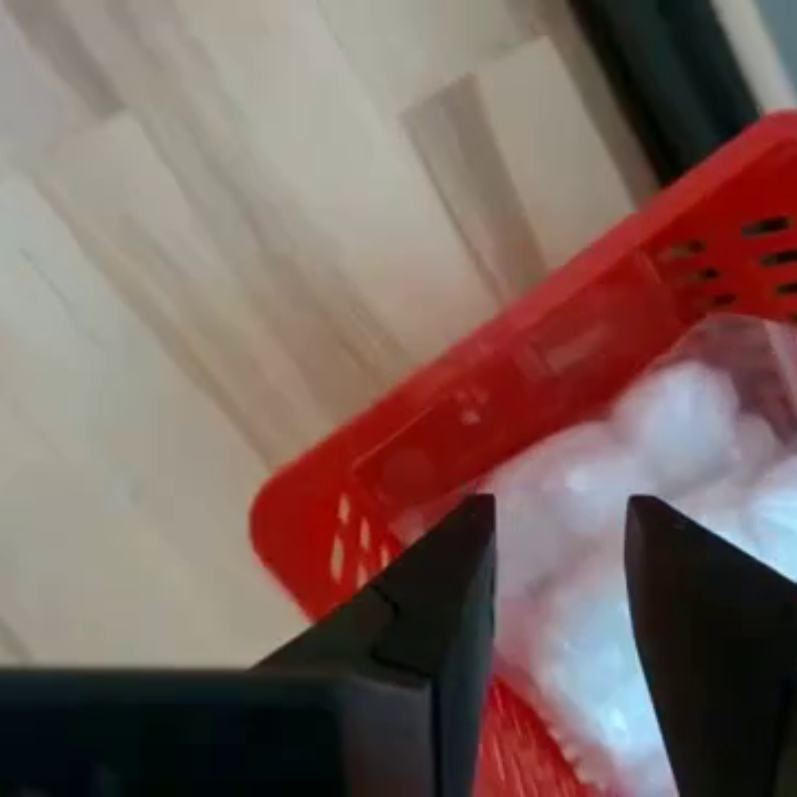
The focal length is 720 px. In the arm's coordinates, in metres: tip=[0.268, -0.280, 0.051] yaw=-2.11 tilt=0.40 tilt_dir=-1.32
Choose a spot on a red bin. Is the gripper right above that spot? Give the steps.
Red bin: pixel (452, 432)
Spot straight below the gripper: (464, 461)
Offset right in the image ≈ -0.003 m
Offset up in the image ≈ 0.007 m
Image right, in the arm's axes = (cos(yaw), sin(yaw)) = (cos(-2.11), sin(-2.11)) = (-0.513, -0.858)
Image up, in the arm's axes = (-sin(yaw), cos(yaw)) = (0.858, -0.513)
Move = offset right × image right + offset up × image up = -0.003 × (-0.513, -0.858) + 0.007 × (0.858, -0.513) = (0.008, -0.001) m
Target = tip + move = (0.268, -0.280) + (0.008, -0.001) = (0.276, -0.281) m
Length of the move = √(0.008² + (-0.001)²) = 0.008 m
Lined up (within 0.02 m)? 0.008 < 0.02, so yes
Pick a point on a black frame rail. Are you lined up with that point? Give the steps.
Black frame rail: pixel (671, 78)
Spot straight below the gripper: (464, 461)
Offset right in the image ≈ 0.043 m
Offset up in the image ≈ 0.085 m
Image right, in the arm's axes = (cos(yaw), sin(yaw)) = (cos(-2.11), sin(-2.11)) = (-0.513, -0.858)
Image up, in the arm's axes = (-sin(yaw), cos(yaw)) = (0.858, -0.513)
Move = offset right × image right + offset up × image up = 0.043 × (-0.513, -0.858) + 0.085 × (0.858, -0.513) = (0.051, -0.080) m
Target = tip + move = (0.268, -0.280) + (0.051, -0.080) = (0.319, -0.360) m
Length of the move = √(0.051² + (-0.080)²) = 0.095 m
Lined up (within 0.02 m)? 0.095 ≥ 0.02, so no
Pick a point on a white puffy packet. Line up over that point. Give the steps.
White puffy packet: pixel (782, 521)
Spot straight below the gripper: (464, 461)
Offset right in the image ≈ 0.049 m
Offset up in the image ≈ -0.007 m
Image right, in the arm's axes = (cos(yaw), sin(yaw)) = (cos(-2.11), sin(-2.11)) = (-0.513, -0.858)
Image up, in the arm's axes = (-sin(yaw), cos(yaw)) = (0.858, -0.513)
Move = offset right × image right + offset up × image up = 0.049 × (-0.513, -0.858) + (-0.007) × (0.858, -0.513) = (-0.031, -0.038) m
Target = tip + move = (0.268, -0.280) + (-0.031, -0.038) = (0.237, -0.318) m
Length of the move = √((-0.031)² + (-0.038)²) = 0.049 m
Already lined up (within 0.02 m)? 0.049 ≥ 0.02, so no
